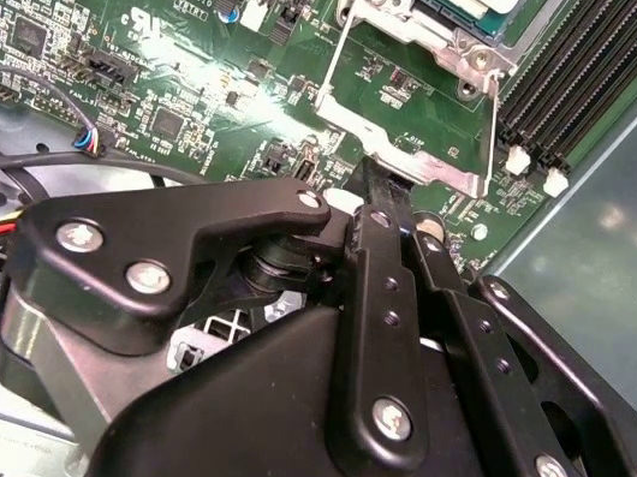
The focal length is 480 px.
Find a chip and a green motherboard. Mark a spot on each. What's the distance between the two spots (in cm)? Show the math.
Chip: at (29, 35), depth ≈ 17.9 cm
Green motherboard: at (195, 91), depth ≈ 19.2 cm
Gap across the image ≈ 6.3 cm
Depth gap = 19.2 − 17.9 = 1.3 cm
Straight-line distance = √(gap across the image² + depth gap²) = √(6.3² + 1.3²) = 6.4 cm
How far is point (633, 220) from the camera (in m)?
0.17
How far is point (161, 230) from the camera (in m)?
0.08
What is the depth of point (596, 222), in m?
0.19
